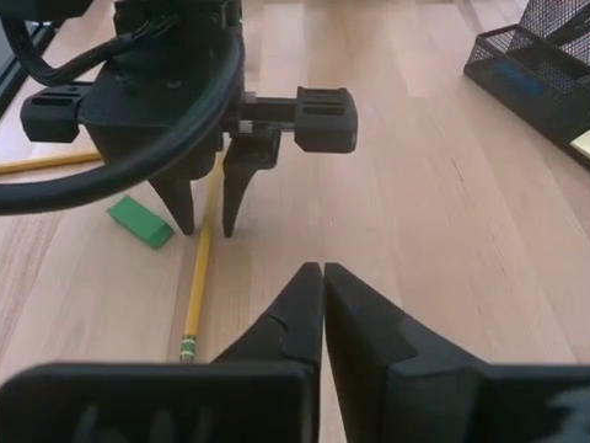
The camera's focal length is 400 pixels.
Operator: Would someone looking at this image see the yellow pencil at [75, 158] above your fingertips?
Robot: yes
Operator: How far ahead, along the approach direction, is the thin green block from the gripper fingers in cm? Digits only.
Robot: 17.0
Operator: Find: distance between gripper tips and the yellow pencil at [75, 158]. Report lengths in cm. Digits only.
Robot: 28.8
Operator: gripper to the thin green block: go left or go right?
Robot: left
